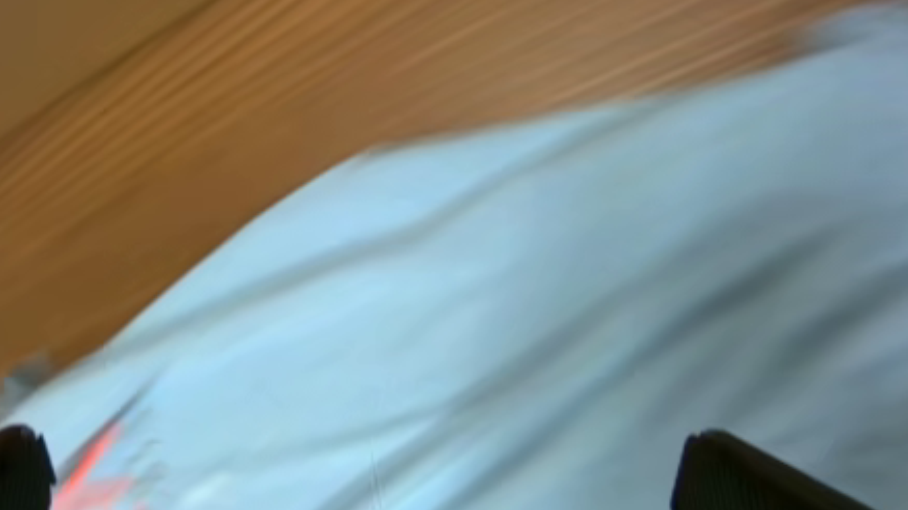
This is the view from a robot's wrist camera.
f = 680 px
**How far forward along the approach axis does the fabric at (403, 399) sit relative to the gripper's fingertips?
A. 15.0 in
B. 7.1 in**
B. 7.1 in

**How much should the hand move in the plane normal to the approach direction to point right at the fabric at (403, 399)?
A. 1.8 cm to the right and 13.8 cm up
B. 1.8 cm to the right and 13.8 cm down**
B. 1.8 cm to the right and 13.8 cm down

